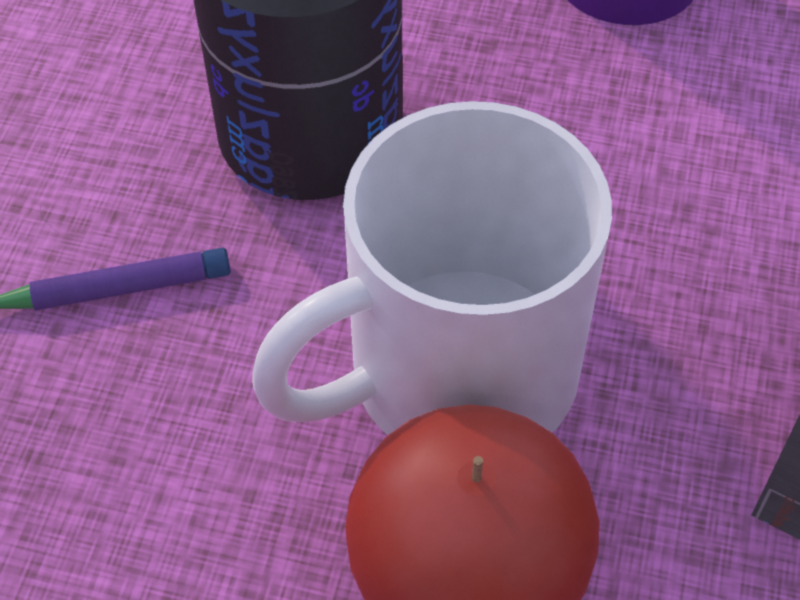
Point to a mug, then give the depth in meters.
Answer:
[461, 242], 0.465 meters

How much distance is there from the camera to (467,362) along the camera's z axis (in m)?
0.39

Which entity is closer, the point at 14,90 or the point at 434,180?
the point at 434,180

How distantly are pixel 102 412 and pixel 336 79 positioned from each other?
132 mm

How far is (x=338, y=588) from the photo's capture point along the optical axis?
0.42 meters

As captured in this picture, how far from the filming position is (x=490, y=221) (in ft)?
1.49

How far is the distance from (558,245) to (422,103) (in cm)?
11.1

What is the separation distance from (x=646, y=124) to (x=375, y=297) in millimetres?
179

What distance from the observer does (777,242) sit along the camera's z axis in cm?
49.0

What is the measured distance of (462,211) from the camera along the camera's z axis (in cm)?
45.1

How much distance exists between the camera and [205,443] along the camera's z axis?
0.45m

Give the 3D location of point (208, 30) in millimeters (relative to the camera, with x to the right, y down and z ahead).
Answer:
(-61, -86, 444)

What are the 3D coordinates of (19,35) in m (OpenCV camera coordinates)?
(-0.149, -0.104, 0.548)

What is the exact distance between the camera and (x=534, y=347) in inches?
15.37

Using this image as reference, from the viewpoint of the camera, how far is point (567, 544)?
36.8 cm

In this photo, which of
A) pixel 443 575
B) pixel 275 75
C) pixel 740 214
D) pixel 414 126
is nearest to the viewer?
pixel 443 575

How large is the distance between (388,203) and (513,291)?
0.07 m

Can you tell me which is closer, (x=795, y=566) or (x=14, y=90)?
(x=795, y=566)
